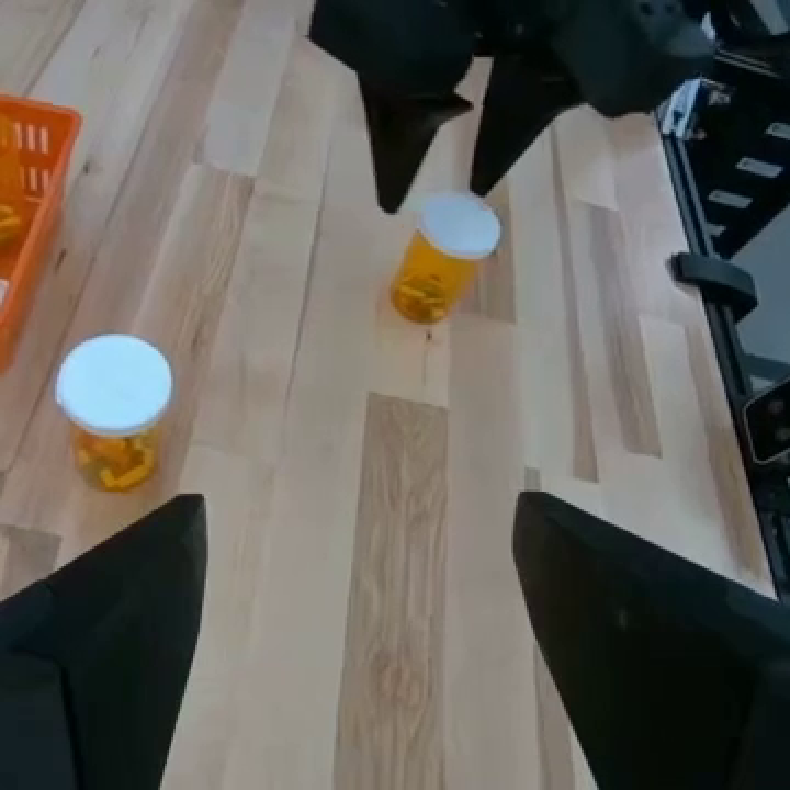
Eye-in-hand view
If a sheet slid horizontally across the camera's lens and covered the pill bottle located at (115, 371) before the round white cap located at (461, 229), which side did it come in from, right or left?
left
If the picture were flipped upside down, would the round white cap located at (461, 229) be below the pill bottle located at (115, 371)?
yes
To push the pill bottle located at (115, 371) closer to the round white cap located at (461, 229), which way in the camera image should the gripper shove it, right or left?
right
